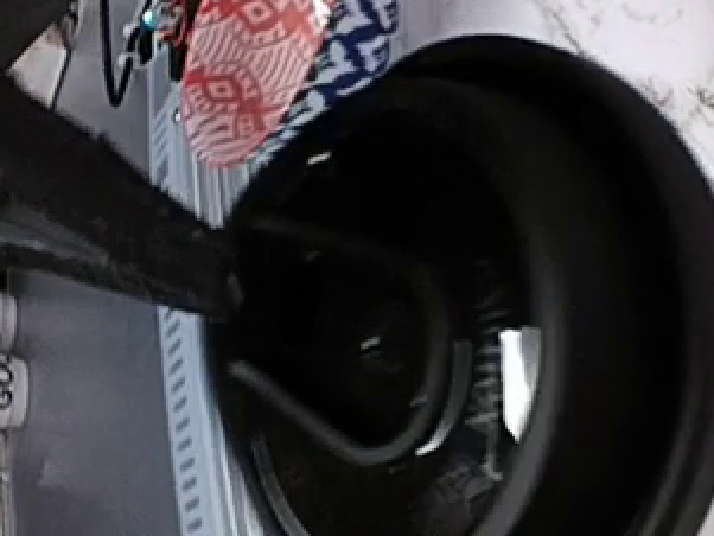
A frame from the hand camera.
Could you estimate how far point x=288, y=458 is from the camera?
12 cm
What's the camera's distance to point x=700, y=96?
20 cm
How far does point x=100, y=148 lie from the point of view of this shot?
8 cm
